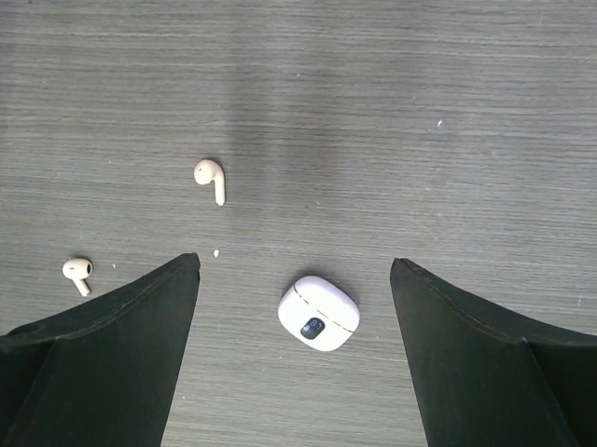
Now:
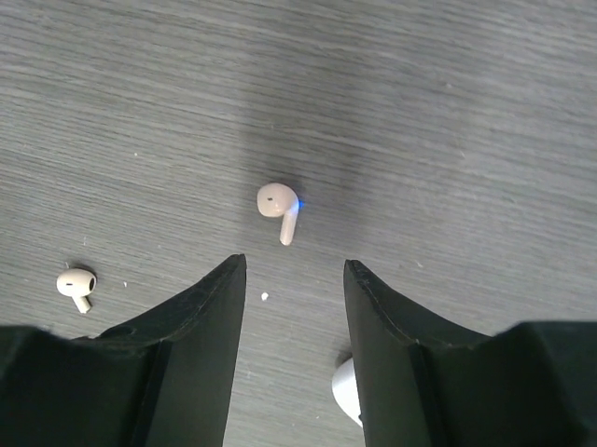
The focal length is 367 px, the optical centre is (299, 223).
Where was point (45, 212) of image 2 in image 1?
[51, 219]
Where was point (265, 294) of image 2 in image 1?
[216, 251]
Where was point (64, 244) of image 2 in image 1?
[66, 241]
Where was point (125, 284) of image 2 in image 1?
[114, 266]
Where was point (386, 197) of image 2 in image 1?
[281, 157]
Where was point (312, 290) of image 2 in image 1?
[248, 240]
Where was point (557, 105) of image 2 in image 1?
[367, 73]
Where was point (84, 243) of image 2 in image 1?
[81, 237]
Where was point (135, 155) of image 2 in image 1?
[109, 162]
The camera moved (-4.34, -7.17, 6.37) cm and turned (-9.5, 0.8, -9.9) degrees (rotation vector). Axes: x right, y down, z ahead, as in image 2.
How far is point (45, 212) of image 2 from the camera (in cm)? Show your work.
Same point in image 1: (51, 219)
Lens distortion: small
With the camera's turn undone = (51, 219) rotated by (9.5, -0.8, 9.9) degrees = (47, 112)
Parallax in y = 112 - 212 = -100 px
Pixels from centre = 112 - 223 = -111 px
Depth = (focal length * move down - pixels from centre * move ahead) / parallax = (367 * (-7.17) - (-111) * 6.37) / (-100) = (-2631.39 - (-707.07)) / (-100) = -1924.32 / (-100) = 19.2 cm
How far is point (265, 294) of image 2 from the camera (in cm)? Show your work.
Same point in image 1: (216, 251)
Lens distortion: small
With the camera's turn undone = (216, 251) rotated by (9.5, -0.8, 9.9) degrees = (212, 175)
Parallax in y = 175 - 294 = -119 px
Pixels from centre = 175 - 223 = -48 px
Depth = (focal length * move down - pixels from centre * move ahead) / parallax = (367 * (-7.17) - (-48) * 6.37) / (-119) = (-2631.39 - (-305.76)) / (-119) = -2325.63 / (-119) = 19.5 cm
